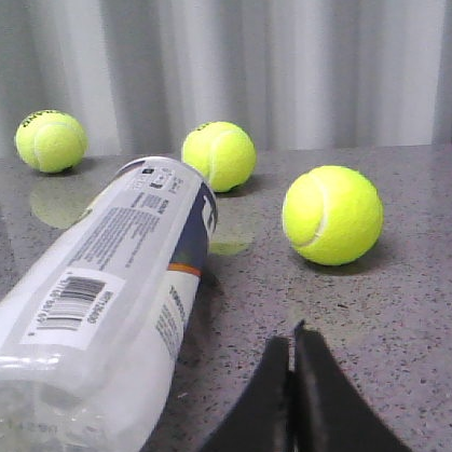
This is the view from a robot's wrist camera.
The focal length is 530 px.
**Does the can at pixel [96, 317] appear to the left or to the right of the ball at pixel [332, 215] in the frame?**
left

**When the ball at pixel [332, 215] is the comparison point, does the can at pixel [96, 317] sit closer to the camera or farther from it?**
closer

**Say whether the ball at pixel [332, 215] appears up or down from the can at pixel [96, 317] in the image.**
up

